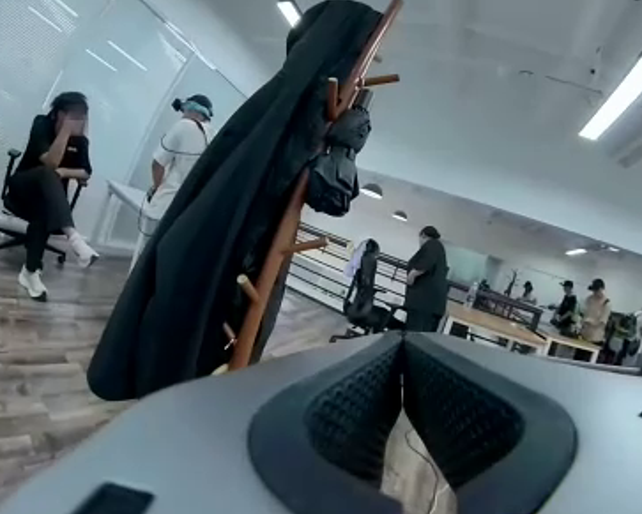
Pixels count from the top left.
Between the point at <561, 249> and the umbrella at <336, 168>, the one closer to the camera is the umbrella at <336, 168>.
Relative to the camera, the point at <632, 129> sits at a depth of 1.60 metres.
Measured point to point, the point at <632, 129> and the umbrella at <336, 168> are 4.14 metres apart.
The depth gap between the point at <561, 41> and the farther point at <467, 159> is 2.04 metres.
